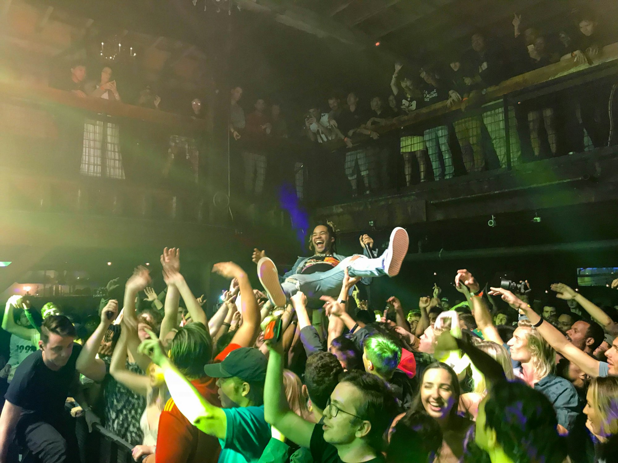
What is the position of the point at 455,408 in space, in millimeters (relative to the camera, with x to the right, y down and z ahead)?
(565, 682, 1828)

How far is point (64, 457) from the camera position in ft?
9.91

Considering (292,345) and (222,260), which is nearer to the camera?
(292,345)

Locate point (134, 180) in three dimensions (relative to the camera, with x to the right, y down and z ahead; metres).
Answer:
(-2.75, -0.81, 7.48)

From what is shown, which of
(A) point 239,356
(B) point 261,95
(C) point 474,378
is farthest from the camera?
(B) point 261,95

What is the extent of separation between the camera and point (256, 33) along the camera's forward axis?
8578 millimetres

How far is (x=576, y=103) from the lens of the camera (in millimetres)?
5547

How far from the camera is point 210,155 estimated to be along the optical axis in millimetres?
7902

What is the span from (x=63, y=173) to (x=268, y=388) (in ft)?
20.6

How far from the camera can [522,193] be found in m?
5.74

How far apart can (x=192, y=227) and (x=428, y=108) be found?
4.03m

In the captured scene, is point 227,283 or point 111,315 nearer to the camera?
point 111,315

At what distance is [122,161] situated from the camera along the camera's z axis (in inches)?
291

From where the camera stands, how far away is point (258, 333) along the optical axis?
2.69 metres

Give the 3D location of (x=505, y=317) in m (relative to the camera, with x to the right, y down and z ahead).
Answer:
(1.80, 0.79, 4.35)

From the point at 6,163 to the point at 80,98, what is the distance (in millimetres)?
1380

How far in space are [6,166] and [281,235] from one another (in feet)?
13.8

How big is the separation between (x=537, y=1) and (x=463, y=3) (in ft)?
3.70

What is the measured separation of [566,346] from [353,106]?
651 centimetres

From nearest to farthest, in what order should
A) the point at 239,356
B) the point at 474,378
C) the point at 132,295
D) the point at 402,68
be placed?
the point at 239,356
the point at 474,378
the point at 132,295
the point at 402,68

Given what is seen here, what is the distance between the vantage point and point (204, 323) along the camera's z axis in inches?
105

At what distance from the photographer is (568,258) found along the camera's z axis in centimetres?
691

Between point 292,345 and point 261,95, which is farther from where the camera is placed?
point 261,95
